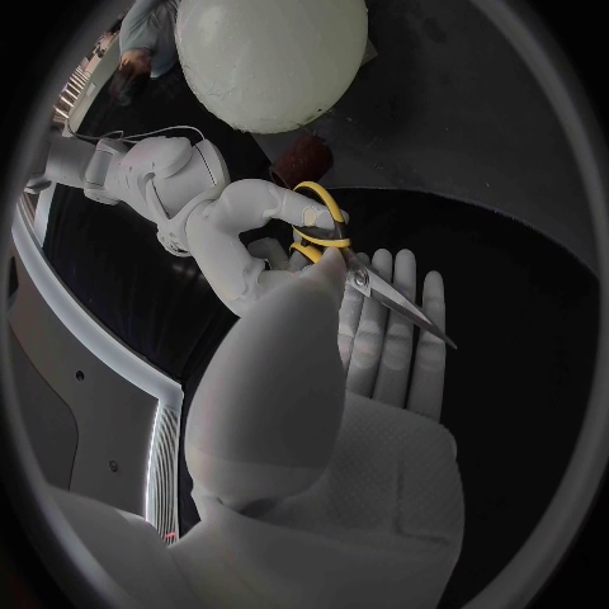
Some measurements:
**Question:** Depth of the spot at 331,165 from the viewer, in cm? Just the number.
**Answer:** 31.0

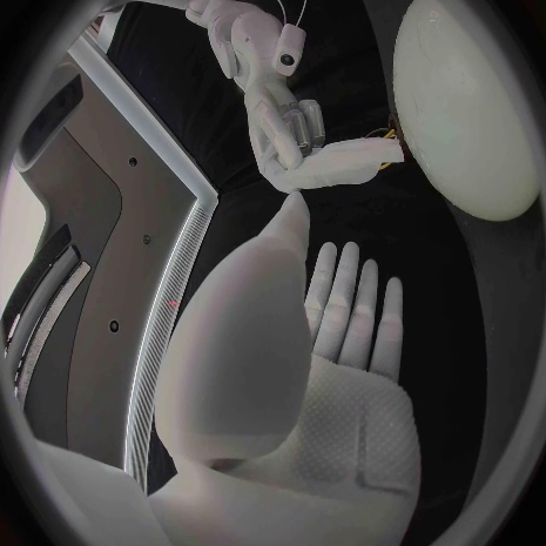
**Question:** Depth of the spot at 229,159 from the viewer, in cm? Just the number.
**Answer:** 133.6

